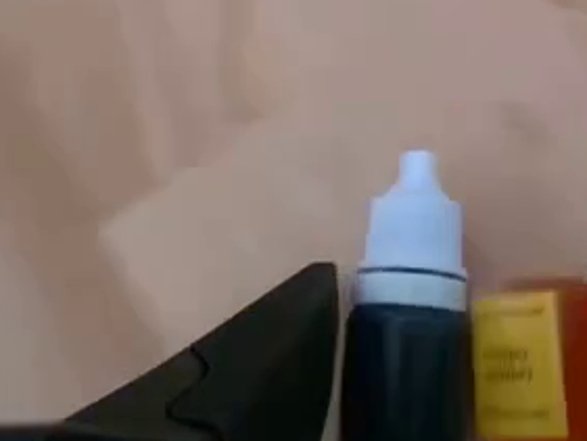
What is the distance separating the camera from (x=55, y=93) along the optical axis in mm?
137

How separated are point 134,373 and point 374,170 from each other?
0.053 meters

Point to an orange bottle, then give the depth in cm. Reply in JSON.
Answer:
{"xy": [525, 368], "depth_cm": 9.1}

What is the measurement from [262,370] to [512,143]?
0.212 ft

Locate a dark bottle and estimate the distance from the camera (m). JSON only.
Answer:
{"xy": [404, 375], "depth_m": 0.094}

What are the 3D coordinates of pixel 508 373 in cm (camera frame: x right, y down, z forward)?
(3.0, 2.1, 9.2)

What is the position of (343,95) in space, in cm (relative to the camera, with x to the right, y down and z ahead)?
(0.9, -2.3, 12.3)

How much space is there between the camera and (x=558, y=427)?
8.8cm

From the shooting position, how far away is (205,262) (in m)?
0.123

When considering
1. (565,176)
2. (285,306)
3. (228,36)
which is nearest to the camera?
(285,306)

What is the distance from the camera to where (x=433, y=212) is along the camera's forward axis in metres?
0.100

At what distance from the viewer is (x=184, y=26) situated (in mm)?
134

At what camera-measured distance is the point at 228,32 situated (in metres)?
0.131

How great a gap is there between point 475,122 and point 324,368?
0.050 meters

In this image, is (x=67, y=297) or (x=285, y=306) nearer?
(x=285, y=306)

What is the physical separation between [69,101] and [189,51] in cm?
2.5

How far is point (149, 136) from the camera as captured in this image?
5.13 inches

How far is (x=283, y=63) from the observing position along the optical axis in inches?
5.01

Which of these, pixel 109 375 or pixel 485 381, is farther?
pixel 109 375
